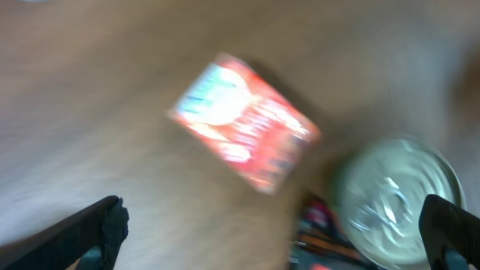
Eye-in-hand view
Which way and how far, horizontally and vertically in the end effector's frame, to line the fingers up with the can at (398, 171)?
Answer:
7.7 centimeters right; 4.2 centimeters down.
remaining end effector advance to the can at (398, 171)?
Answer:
Approximately 7.4 centimeters.
